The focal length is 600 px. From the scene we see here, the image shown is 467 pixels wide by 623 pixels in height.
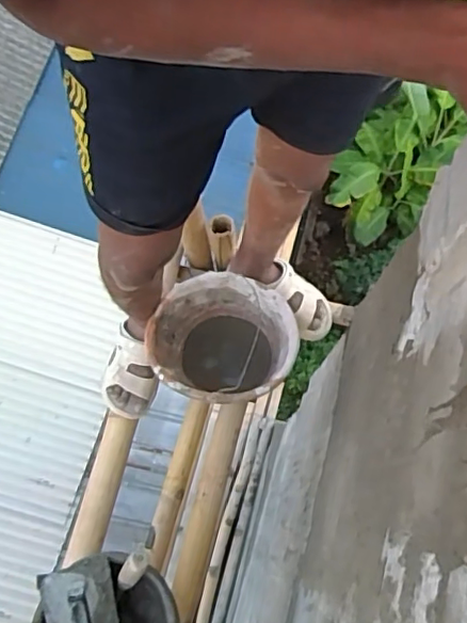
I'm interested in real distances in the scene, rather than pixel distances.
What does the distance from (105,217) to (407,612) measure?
1.794ft

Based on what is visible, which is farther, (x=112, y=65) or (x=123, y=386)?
(x=123, y=386)

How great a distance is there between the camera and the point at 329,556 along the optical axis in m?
0.963

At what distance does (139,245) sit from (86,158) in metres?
0.138

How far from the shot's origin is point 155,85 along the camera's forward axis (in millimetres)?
577

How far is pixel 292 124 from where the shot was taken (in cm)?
81.1

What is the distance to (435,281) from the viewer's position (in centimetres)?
73.4

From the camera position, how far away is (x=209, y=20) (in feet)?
1.099

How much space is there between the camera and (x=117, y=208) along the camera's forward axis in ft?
2.365

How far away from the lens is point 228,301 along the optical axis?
1.245 metres

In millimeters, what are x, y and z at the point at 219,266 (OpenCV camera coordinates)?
(-33, -107, 1437)

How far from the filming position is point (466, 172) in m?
0.670

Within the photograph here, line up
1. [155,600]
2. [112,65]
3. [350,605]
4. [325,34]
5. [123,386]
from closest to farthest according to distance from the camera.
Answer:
[325,34] < [112,65] < [350,605] < [155,600] < [123,386]

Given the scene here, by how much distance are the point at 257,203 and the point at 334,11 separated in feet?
2.444

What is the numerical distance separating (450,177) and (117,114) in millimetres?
397

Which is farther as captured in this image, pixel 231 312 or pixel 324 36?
pixel 231 312

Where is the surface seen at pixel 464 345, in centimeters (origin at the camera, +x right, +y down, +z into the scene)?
(22.2, 3.2, 56.9)

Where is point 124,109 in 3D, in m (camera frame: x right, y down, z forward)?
(-0.106, -0.197, 0.603)

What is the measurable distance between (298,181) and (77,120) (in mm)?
371

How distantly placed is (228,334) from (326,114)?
1.938 feet

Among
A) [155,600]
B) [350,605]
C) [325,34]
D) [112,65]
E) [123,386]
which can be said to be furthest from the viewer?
[123,386]

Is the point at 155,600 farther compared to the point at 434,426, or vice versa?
the point at 155,600

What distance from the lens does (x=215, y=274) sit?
1.155 metres
